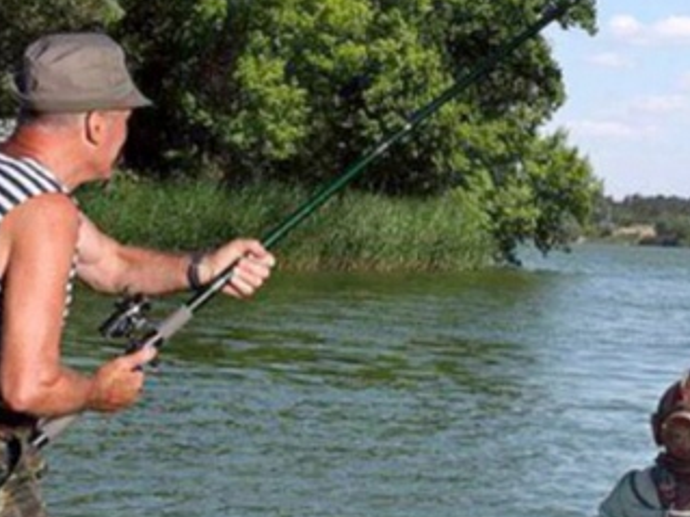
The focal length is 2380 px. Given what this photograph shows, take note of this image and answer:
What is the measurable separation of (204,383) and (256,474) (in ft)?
27.3

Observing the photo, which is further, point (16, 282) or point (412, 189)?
point (412, 189)

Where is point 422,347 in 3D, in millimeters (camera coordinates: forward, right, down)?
(38174, 1249, 1423)

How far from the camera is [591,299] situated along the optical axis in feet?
218

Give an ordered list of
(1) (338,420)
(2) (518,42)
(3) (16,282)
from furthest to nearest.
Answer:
(1) (338,420) > (2) (518,42) > (3) (16,282)

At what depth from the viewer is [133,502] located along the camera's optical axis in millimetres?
18271

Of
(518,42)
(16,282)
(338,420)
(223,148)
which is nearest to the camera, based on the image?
(16,282)

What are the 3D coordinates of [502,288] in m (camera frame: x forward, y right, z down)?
(63.77, 4.23, 0.81)

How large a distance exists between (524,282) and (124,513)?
176 ft

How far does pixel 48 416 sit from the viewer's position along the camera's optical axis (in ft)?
21.1

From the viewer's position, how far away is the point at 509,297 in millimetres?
59141

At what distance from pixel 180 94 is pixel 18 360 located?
66421mm

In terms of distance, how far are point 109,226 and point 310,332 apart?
672 inches

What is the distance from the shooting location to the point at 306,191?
70779 millimetres

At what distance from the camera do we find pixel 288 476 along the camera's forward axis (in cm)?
2071

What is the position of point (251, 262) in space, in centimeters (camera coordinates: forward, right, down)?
(749, -29, 1)

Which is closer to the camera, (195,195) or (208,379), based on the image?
(208,379)

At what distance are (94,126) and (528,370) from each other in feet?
95.7

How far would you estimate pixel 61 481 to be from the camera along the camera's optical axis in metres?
19.4

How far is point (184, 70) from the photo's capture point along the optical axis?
240 feet

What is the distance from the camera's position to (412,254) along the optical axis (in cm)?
6695

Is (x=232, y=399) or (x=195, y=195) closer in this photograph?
(x=232, y=399)

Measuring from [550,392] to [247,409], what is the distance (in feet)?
22.6
